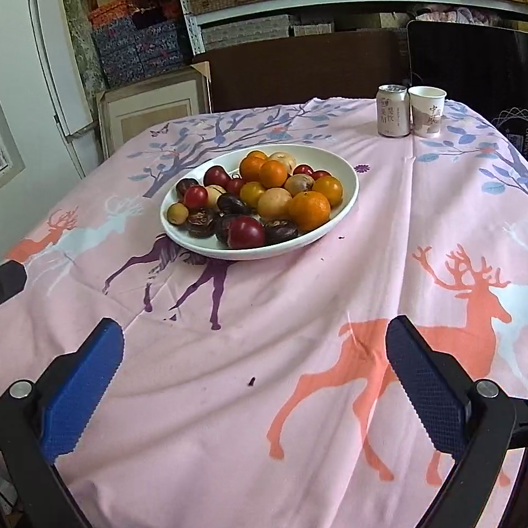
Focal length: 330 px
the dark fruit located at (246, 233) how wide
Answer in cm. 3.7 centimetres.
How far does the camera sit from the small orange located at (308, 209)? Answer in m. 0.351 metres.
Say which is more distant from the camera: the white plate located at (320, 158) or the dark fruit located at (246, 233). The white plate.
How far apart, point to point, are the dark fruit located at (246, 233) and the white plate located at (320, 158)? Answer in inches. 7.9 inches.
